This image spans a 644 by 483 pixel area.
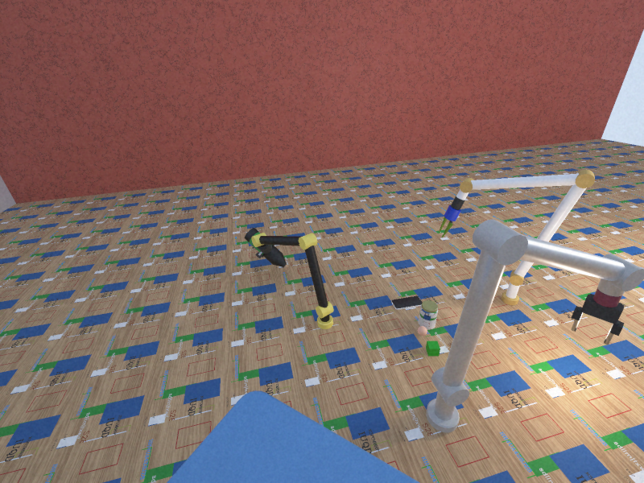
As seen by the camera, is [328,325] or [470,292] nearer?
[470,292]

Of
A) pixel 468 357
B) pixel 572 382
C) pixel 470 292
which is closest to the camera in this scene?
pixel 470 292

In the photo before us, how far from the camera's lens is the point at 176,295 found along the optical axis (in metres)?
1.767

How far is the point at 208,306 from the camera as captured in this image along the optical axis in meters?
1.670

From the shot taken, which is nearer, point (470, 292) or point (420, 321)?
point (470, 292)

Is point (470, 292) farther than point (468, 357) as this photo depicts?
No

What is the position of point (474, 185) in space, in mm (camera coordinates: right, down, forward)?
(734, -269, 1483)

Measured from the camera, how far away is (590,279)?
173.7cm

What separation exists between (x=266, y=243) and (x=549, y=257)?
1.136m

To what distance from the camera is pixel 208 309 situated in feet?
5.404

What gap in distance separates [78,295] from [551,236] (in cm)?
249.5

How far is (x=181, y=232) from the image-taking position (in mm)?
2470

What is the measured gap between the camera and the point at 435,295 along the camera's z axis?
1670mm

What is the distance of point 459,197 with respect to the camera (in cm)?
154.3

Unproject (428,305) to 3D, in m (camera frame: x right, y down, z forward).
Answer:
(0.494, 0.297, 1.428)

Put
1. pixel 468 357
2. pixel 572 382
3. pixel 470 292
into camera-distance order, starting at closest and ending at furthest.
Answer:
pixel 470 292 → pixel 468 357 → pixel 572 382

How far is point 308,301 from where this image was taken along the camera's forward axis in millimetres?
1672

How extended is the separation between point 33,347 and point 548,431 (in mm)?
2180

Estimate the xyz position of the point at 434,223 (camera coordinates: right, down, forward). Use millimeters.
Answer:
(885, -143, 2427)

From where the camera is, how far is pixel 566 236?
7.119 feet

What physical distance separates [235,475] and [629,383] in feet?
4.840

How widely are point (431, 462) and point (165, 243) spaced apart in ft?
7.021

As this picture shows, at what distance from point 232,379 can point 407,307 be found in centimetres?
90.3
